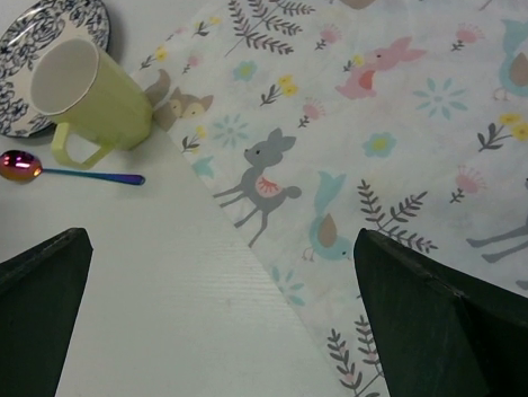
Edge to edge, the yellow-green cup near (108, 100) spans 86 mm.
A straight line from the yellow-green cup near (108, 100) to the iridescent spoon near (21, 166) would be 187 mm long.
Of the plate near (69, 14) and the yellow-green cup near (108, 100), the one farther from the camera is the plate.
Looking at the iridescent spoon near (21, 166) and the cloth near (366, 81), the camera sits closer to the cloth.
